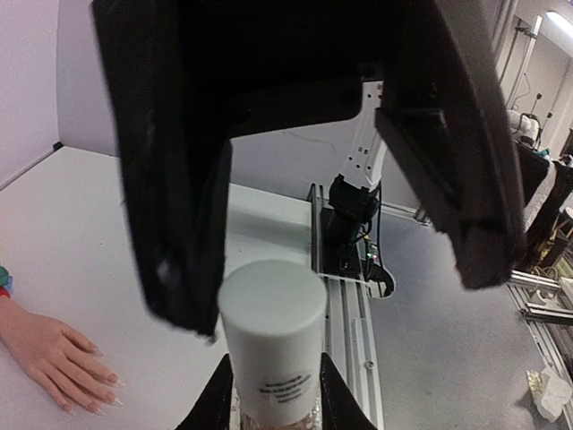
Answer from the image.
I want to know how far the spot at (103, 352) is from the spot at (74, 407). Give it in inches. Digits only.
3
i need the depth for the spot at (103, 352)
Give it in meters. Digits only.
0.31
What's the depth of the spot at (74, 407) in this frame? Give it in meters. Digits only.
0.24
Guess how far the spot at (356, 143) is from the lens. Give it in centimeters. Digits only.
47
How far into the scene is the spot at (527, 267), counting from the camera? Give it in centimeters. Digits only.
123
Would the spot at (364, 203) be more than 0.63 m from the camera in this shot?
No
